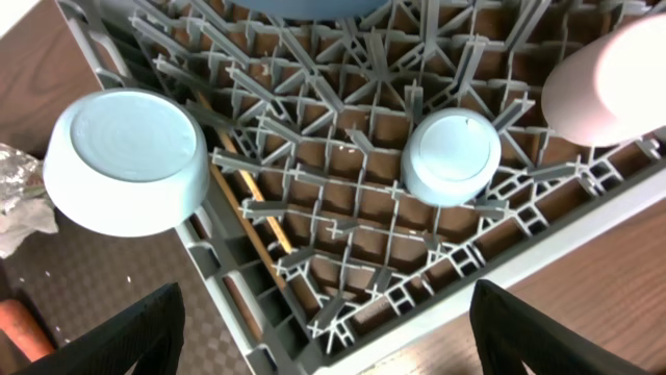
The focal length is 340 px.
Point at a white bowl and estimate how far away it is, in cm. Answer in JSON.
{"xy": [126, 161], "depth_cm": 23.2}
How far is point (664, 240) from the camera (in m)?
0.273
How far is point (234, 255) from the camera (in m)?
0.311
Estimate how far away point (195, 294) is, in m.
0.376
